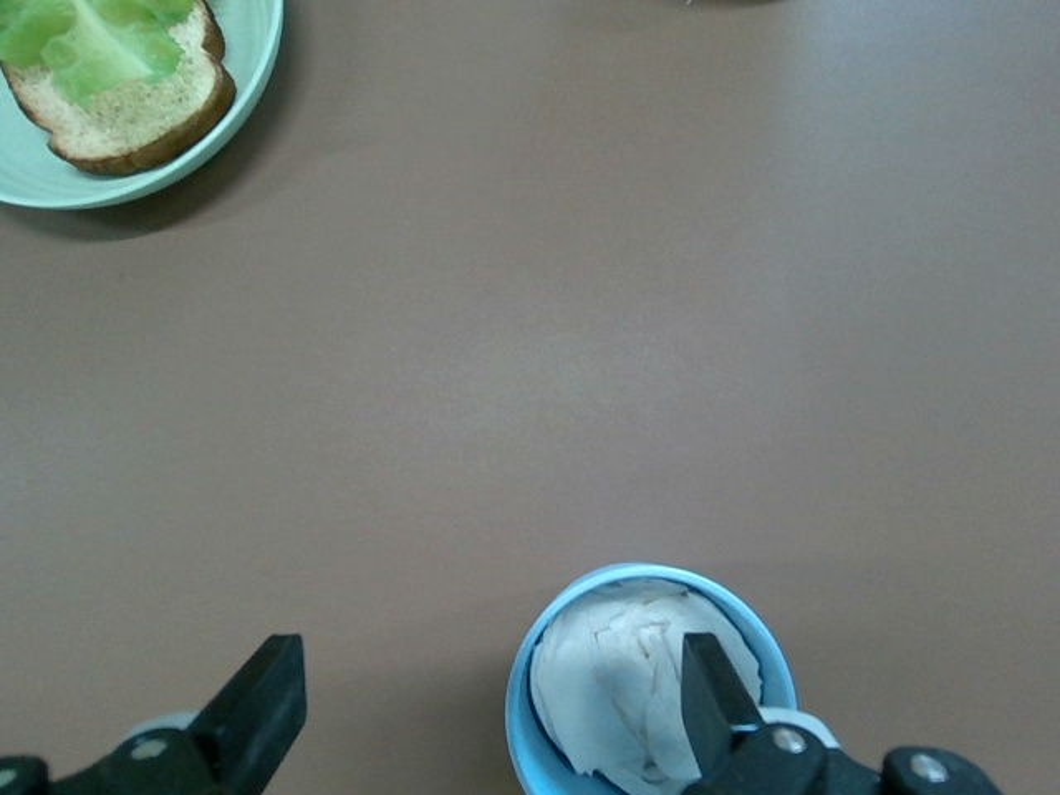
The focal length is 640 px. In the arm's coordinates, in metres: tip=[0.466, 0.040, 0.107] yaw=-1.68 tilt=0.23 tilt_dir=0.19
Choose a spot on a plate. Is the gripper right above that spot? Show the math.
Plate: at (35, 178)
Going straight down, the gripper lands at: (530, 582)
Error right in the image ≈ -0.242 m
Error up in the image ≈ 0.196 m
Image right, in the arm's axes = (cos(yaw), sin(yaw)) = (cos(-1.68), sin(-1.68)) = (-0.109, -0.994)
Image up, in the arm's axes = (-sin(yaw), cos(yaw)) = (0.994, -0.109)
Move = error right * image right + error up * image up = -0.242 * (-0.109, -0.994) + 0.196 * (0.994, -0.109) = (0.221, 0.219) m
Goal = tip + move = (0.466, 0.040) + (0.221, 0.219) = (0.687, 0.259) m
Length of the move = sqrt(0.221^2 + 0.219^2) = 0.311 m
Lined up (within 0.02 m)? 0.311 >= 0.02, so no
